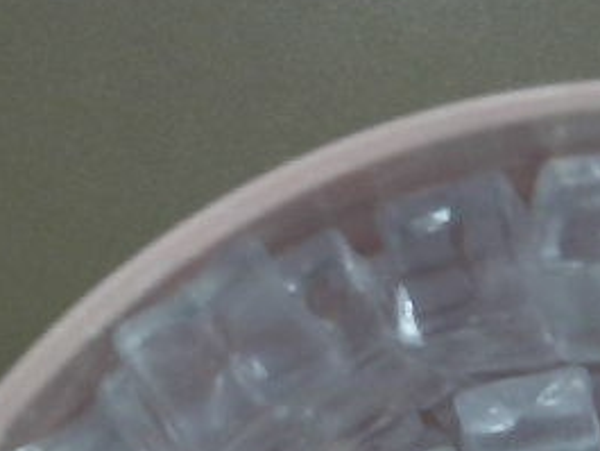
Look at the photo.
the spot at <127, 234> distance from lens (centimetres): 21
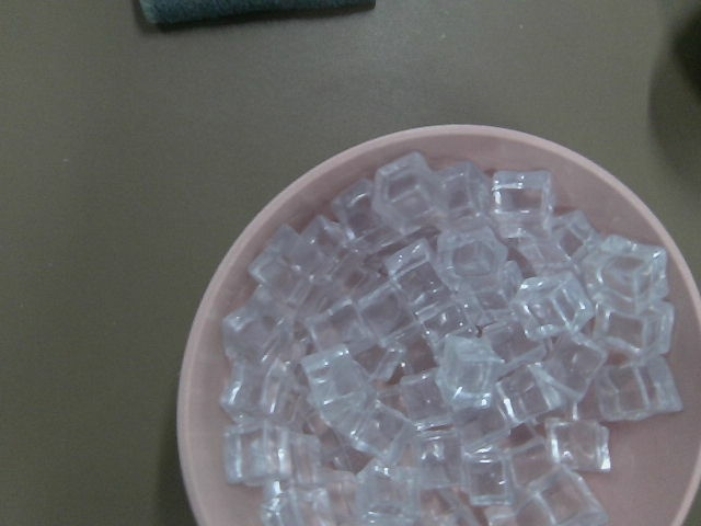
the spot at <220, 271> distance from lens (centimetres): 17
